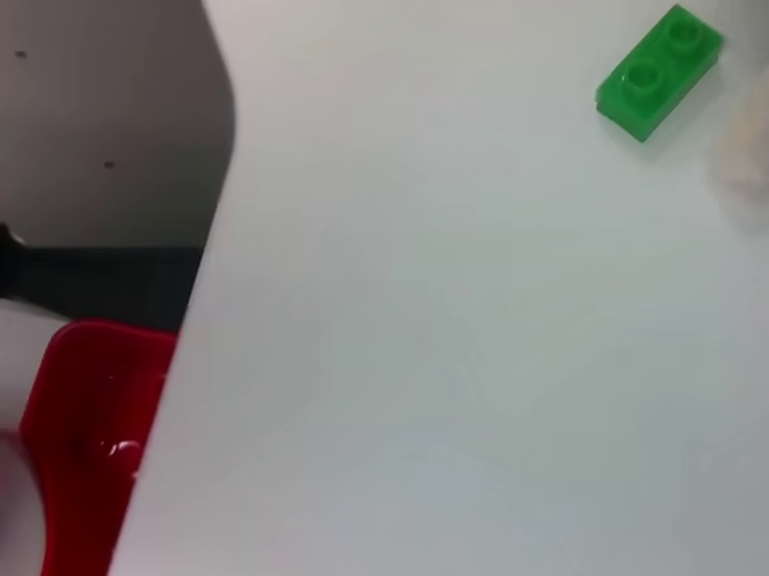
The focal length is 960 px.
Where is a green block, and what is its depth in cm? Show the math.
Position in the image: (677, 51)
Edges: (634, 50), (684, 94)
Span in the image = √((684 - 634)² + (94 - 50)²) = 67 px
Physical span ≈ 1.7 cm
Distance from the camera = focal length × physical span / span in the image = 960 × 1.7 / 67 = 24.4 cm
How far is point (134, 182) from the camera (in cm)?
87.0
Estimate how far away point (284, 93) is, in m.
0.252
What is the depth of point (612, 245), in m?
0.240
